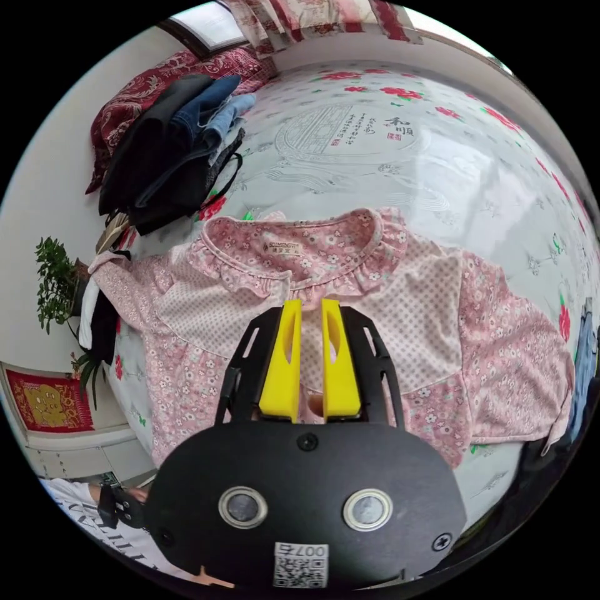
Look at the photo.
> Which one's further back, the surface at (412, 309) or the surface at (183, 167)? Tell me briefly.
The surface at (183, 167) is more distant.
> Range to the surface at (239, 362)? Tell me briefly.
It's about 76mm away.
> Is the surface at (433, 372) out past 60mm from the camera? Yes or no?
yes
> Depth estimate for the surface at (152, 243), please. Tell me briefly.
Close to 368mm.
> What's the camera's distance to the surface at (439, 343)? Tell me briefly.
145mm or so.
